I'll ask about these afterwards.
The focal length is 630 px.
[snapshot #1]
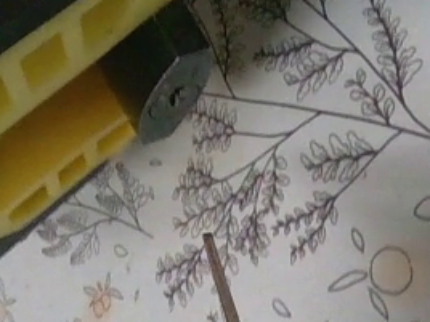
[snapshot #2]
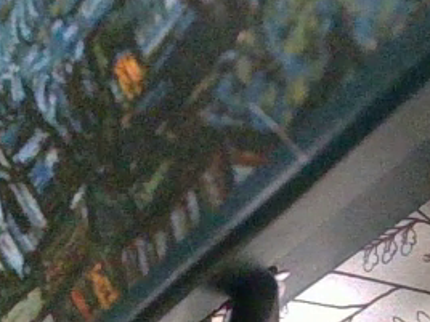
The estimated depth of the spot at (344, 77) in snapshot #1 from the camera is 5 in.
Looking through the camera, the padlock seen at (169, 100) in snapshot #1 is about 5 in away.
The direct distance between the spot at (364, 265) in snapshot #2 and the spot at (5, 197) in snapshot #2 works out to 3 in.
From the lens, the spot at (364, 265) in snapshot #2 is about 5 in away.
